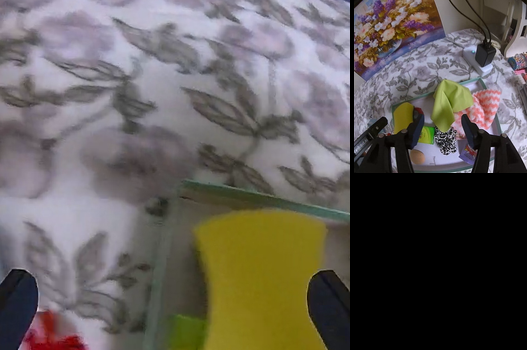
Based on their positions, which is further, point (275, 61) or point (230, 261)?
point (275, 61)

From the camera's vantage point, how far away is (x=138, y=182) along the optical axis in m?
0.231

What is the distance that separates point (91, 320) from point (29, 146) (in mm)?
122

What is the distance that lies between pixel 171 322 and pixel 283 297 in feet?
0.206

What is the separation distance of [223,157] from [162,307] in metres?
0.112

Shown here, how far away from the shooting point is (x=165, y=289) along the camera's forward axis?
209mm

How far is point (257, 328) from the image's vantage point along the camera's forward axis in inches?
6.27

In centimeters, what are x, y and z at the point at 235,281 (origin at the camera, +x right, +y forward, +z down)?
(3.1, 16.9, 5.4)

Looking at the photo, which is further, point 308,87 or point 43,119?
point 308,87

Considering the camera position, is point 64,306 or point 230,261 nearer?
point 230,261

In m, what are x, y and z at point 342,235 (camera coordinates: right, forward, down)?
(0.127, 0.242, 0.045)

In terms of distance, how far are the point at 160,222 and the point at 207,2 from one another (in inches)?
8.14

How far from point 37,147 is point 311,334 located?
8.08 inches

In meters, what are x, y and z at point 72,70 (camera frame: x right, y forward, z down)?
(-0.077, 0.250, -0.080)

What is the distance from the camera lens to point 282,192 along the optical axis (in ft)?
0.816

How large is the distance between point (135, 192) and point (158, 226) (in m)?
0.027

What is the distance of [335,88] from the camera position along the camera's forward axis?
29.2 cm

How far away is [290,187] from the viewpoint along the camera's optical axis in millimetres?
251

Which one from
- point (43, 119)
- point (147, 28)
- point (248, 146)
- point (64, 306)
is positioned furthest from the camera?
point (147, 28)

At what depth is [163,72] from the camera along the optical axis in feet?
0.858

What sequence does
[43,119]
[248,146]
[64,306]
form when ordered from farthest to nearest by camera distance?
[248,146], [43,119], [64,306]

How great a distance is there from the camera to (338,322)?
8.7 centimetres

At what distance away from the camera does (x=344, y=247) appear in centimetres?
24.0
